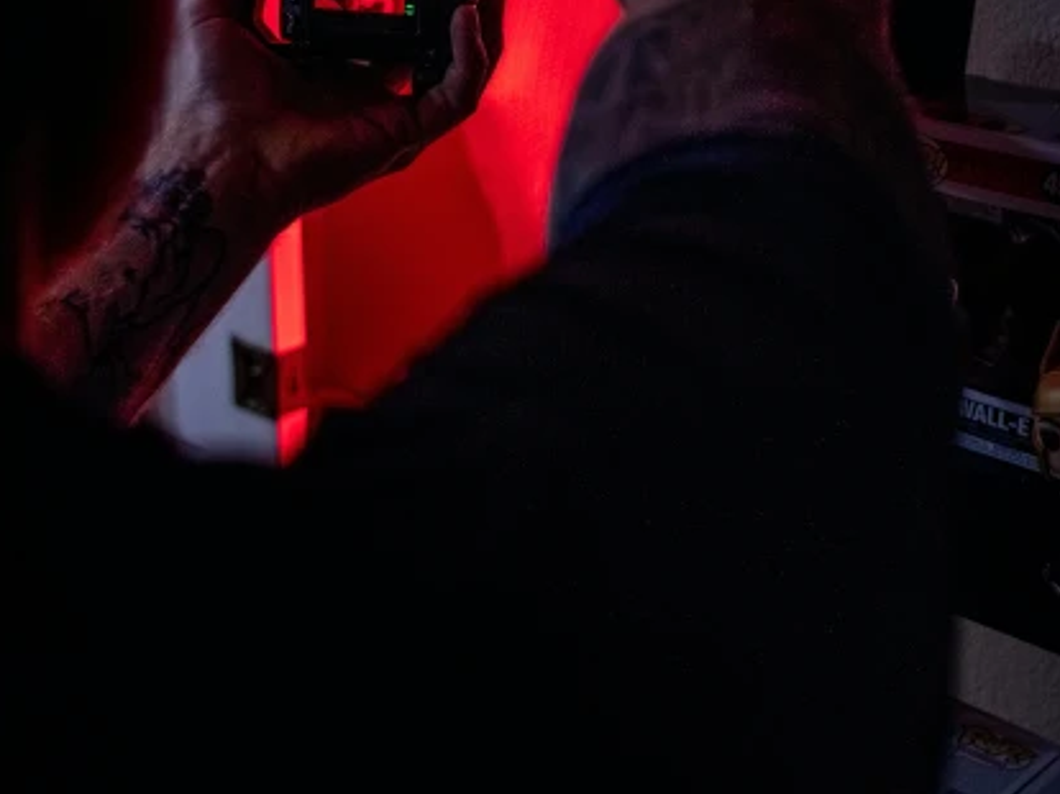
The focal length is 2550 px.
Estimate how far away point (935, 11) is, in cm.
103.1
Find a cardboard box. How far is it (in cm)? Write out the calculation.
Pixel: (1020, 239)
Edges: (994, 454), (1040, 90)
Apparent size = √((1040 − 994)² + (454 − 90)²) = 367 px
Real size ≈ 14.5 cm
Distance from the camera = focal length × real size / apparent size = 2550 × 14.5 / 367 = 100.7 cm
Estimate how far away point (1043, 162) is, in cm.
98.6
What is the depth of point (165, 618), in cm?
61.9
